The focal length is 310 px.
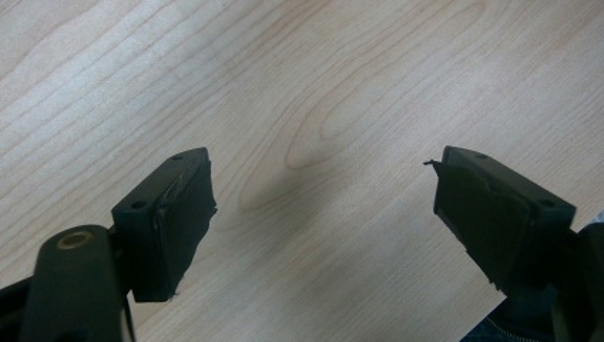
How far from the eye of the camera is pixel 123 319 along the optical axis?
0.05m

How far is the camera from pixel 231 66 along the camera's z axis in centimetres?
14.4

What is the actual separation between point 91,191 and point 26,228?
33 millimetres

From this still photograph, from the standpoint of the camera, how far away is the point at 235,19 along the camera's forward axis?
0.14m

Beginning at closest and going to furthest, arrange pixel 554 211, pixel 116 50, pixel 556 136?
pixel 554 211 < pixel 116 50 < pixel 556 136

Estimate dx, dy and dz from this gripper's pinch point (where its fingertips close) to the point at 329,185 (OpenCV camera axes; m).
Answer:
(0.004, 0.005, 0.040)

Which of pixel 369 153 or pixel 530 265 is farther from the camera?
pixel 369 153

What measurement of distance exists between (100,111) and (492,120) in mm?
190

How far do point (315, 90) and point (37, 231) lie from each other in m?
0.14

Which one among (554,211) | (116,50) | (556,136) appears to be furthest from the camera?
(556,136)

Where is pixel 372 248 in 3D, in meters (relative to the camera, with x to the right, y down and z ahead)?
(0.035, 0.039, 0.156)

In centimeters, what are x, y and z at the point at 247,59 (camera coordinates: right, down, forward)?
(-2.6, -5.2, 14.4)

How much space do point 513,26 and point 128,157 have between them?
20.0cm

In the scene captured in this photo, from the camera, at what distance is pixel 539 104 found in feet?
0.53

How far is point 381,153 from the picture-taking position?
0.504ft

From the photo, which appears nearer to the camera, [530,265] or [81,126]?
[530,265]

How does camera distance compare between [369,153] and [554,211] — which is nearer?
[554,211]

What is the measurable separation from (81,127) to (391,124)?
145 mm

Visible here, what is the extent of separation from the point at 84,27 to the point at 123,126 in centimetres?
4.6

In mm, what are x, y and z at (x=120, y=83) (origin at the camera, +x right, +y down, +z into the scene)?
(-83, -40, 139)

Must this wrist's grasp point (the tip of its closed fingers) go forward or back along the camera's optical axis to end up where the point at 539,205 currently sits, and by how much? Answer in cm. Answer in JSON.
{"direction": "back", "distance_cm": 4.4}

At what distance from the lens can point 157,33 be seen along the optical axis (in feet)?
0.46

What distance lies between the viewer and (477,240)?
0.08 m

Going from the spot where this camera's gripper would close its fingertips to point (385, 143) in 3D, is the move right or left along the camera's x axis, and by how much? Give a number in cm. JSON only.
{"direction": "right", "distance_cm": 3.1}

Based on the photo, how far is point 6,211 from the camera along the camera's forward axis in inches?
5.44

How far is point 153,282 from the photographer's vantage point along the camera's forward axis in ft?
0.25

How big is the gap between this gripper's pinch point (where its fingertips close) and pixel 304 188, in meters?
0.04
